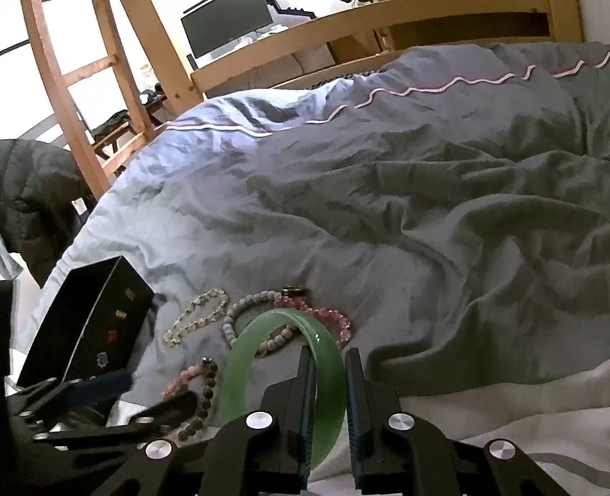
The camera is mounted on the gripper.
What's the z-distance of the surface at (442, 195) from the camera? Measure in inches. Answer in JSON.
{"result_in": 11}
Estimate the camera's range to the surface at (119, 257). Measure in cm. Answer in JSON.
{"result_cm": 32}
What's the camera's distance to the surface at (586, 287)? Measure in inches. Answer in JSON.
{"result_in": 6}
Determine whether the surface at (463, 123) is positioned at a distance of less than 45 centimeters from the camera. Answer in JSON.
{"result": true}
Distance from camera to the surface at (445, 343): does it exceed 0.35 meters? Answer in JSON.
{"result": false}
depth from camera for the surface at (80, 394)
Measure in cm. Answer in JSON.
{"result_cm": 17}
